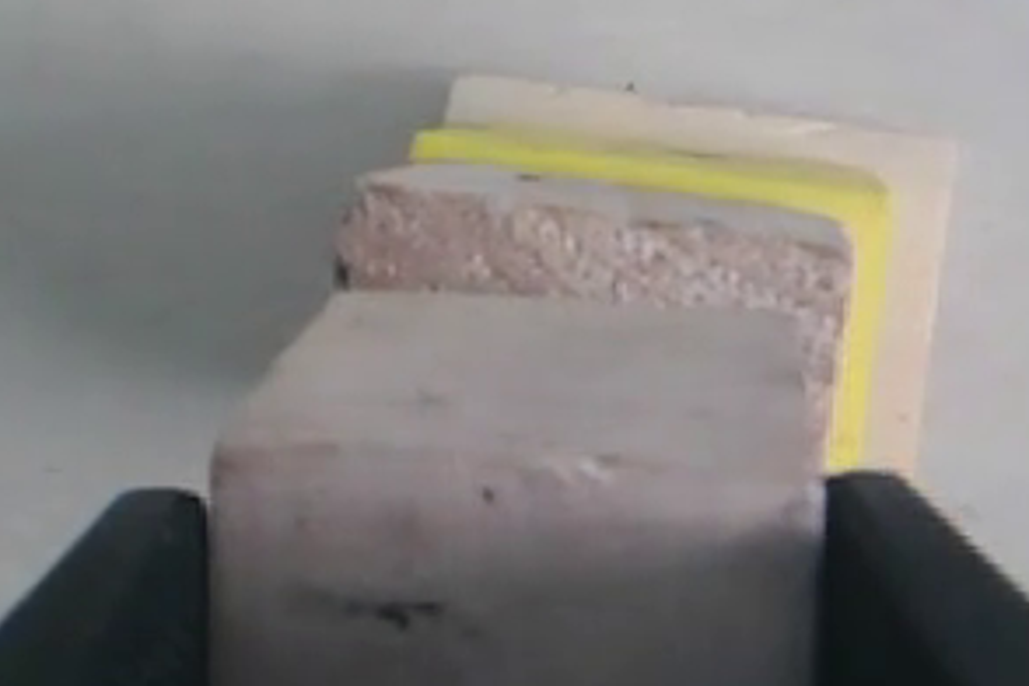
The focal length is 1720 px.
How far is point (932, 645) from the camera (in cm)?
9.0
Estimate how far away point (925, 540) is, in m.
0.102
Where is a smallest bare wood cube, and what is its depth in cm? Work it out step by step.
Position in the image: (519, 523)
Opposite edges: (215, 644), (809, 676)
Size in pixels = √((809 - 215)² + (676 - 644)²) = 595 px
Actual size ≈ 3.7 cm
Distance = focal length × actual size / size in pixels = 1720 × 3.7 / 595 = 10.7 cm
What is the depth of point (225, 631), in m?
0.110
